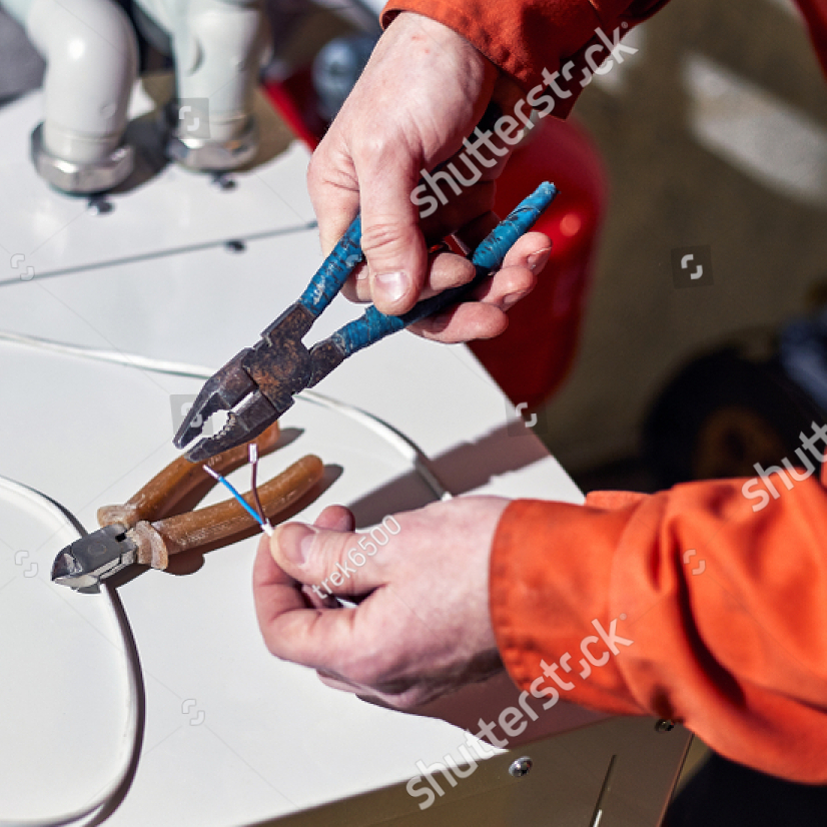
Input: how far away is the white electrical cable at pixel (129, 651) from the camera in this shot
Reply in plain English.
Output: The camera sees the white electrical cable at pixel (129, 651) at a depth of 111.2 cm.
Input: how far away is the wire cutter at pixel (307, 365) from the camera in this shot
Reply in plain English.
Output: The camera sees the wire cutter at pixel (307, 365) at a depth of 114.2 cm.
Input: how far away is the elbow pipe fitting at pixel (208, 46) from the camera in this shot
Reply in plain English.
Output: The camera sees the elbow pipe fitting at pixel (208, 46) at a depth of 137.6 cm.
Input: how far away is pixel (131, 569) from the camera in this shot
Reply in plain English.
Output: The camera sees pixel (131, 569) at a depth of 115.6 cm.
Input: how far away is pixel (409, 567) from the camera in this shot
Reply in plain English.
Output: The camera sees pixel (409, 567) at a depth of 105.2 cm.
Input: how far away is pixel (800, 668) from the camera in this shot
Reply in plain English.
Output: The camera sees pixel (800, 668) at a depth of 97.9 cm.
